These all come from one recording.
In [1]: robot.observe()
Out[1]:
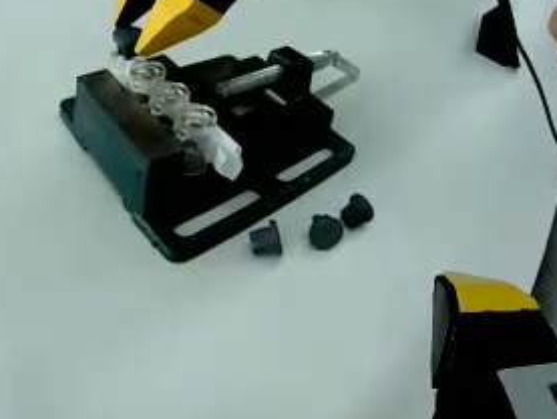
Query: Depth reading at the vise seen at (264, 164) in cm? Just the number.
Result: 26.0
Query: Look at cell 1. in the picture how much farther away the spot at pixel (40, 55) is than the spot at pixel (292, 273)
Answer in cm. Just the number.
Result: 6.4
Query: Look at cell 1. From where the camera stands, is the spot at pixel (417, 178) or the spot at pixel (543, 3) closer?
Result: spot at pixel (417, 178)
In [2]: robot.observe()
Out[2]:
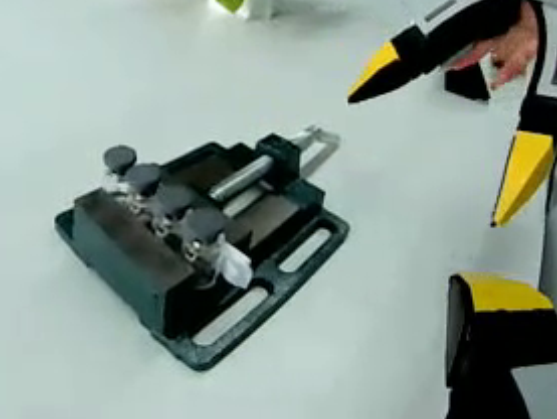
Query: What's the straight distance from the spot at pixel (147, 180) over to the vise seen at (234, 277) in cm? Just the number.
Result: 6.7
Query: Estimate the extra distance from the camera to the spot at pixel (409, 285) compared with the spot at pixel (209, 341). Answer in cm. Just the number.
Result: 6.0
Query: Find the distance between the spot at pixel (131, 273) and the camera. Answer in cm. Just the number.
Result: 20.1
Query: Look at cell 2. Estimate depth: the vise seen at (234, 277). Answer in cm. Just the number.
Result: 21.6
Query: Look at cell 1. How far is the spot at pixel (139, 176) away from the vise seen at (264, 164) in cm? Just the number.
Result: 9.0
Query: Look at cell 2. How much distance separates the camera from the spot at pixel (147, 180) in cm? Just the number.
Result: 21.2
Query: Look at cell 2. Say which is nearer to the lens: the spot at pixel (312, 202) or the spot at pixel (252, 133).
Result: spot at pixel (312, 202)
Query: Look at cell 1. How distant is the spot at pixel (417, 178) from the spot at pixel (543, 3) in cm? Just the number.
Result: 126.1
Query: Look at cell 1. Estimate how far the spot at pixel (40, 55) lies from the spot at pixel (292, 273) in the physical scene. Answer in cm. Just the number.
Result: 25.2
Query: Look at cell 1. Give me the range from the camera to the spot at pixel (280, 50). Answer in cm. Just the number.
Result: 28.1
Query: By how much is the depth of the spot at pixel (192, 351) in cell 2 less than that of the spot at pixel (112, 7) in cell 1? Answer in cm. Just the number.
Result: 15.3
